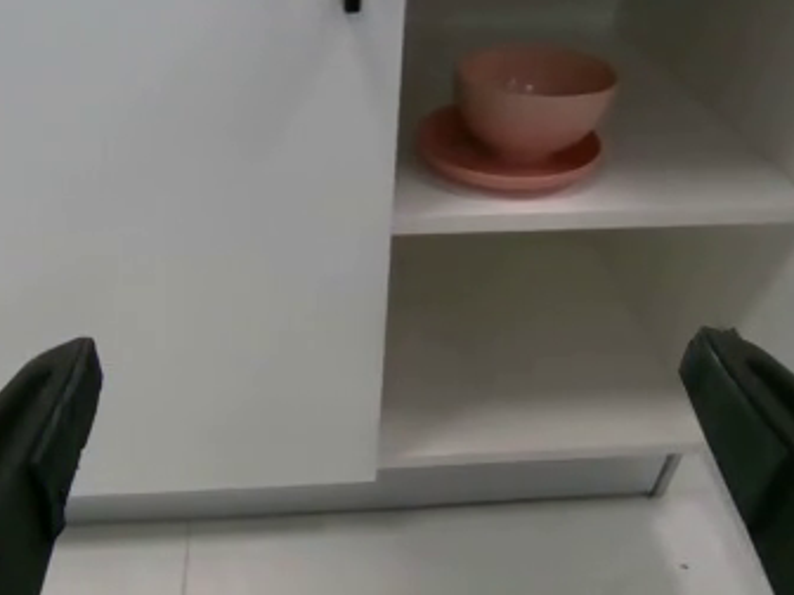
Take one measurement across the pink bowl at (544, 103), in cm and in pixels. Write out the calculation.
Actual span: about 12.3 cm
Edge pixels: (459, 103), (608, 103)
Span in pixels = 608 - 459 = 149 px
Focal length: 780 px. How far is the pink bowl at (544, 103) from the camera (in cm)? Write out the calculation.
Depth = focal length * actual span / span in pixels = 780 * 12.3 / 149 = 64.4 cm
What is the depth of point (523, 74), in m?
0.73
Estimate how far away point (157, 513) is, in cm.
87.3
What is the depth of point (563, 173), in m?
0.66
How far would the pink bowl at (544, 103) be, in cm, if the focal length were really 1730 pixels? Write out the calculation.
Depth = focal length * actual span / span in pixels = 1730 * 12.3 / 149 = 142.8 cm
